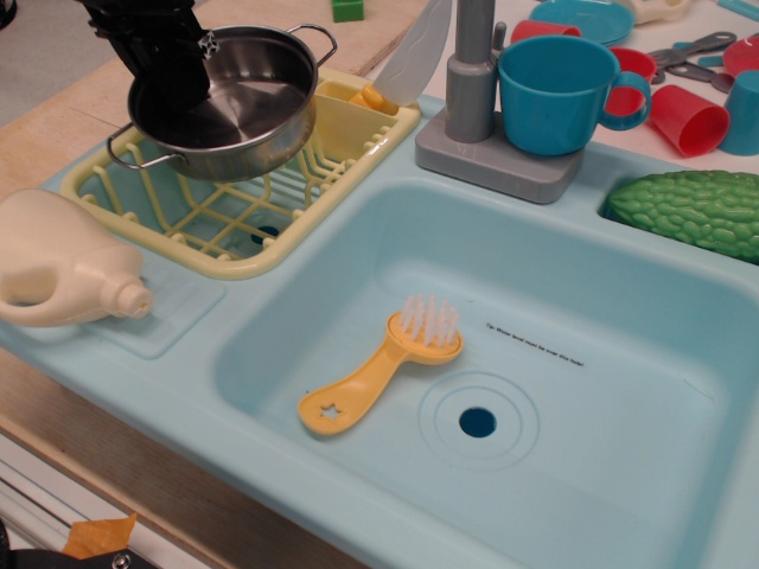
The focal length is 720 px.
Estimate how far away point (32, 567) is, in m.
0.26
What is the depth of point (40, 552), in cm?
26.6
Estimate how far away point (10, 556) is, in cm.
26.5
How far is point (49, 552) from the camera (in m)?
0.27
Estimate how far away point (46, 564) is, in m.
0.26
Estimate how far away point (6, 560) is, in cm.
26.4
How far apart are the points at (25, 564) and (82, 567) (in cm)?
2.1
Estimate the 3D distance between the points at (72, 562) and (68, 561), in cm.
0.2
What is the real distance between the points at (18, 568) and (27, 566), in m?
0.003
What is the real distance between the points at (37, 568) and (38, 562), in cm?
0.2
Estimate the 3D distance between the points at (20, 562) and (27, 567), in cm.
0.4
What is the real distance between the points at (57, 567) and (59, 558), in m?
0.003
